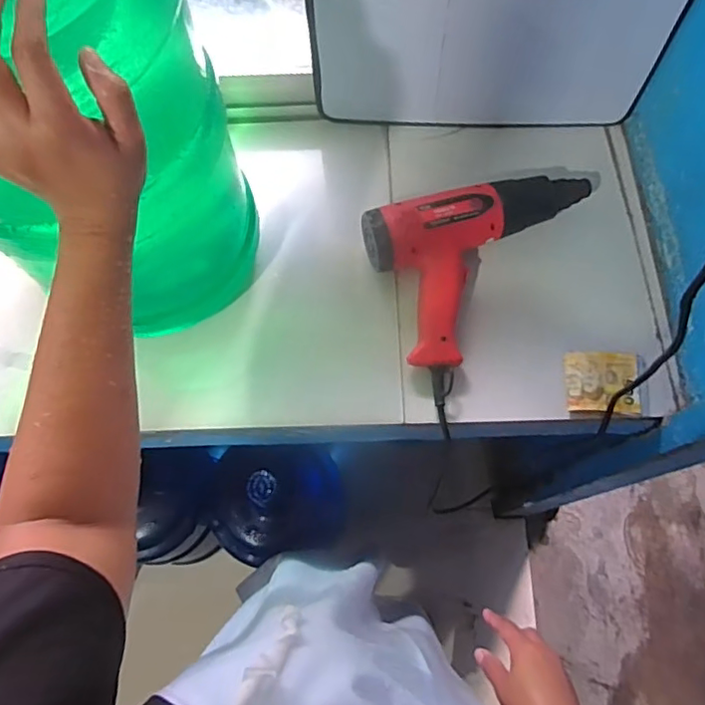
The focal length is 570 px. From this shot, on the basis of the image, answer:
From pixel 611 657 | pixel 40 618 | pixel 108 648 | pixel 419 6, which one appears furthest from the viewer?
pixel 611 657

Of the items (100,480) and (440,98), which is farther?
(440,98)

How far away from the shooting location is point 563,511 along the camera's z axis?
4.564 ft

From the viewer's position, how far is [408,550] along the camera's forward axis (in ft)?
4.21

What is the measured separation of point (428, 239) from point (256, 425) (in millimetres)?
273

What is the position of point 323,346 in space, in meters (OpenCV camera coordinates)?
(-0.033, -0.007, 0.644)

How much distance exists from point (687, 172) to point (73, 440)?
63.5 cm

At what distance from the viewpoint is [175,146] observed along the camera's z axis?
1.436ft

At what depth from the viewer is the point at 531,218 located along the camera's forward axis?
65.7 centimetres

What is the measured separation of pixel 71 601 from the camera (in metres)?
0.30

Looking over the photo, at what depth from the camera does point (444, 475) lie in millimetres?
1344

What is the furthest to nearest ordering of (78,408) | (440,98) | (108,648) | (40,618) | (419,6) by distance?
(440,98) → (419,6) → (78,408) → (108,648) → (40,618)

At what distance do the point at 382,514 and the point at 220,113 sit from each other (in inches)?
39.15

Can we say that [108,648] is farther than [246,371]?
No

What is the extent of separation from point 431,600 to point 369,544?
0.596ft

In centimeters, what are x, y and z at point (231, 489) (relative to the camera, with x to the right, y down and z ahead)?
(-21.9, 24.8, 102.7)

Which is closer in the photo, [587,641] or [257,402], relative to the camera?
[257,402]

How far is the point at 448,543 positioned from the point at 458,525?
0.05 meters

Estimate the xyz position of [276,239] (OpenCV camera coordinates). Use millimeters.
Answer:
(-92, -136, 682)

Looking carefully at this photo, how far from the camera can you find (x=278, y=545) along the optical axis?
1.07 m

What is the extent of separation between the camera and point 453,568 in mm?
1281

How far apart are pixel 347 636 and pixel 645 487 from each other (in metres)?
1.31

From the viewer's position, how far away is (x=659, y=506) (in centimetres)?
138.8
